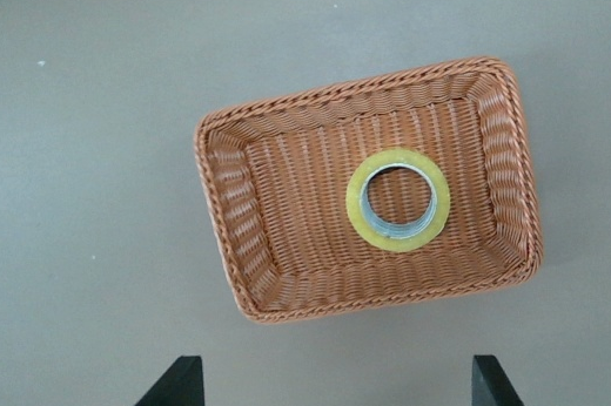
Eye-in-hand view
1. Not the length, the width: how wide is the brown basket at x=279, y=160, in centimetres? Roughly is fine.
About 24 centimetres.
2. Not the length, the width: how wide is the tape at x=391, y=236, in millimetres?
111 millimetres or so.
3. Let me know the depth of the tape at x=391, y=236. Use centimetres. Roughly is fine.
That's 50 centimetres.
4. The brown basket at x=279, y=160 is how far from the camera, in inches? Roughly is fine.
Approximately 21 inches.
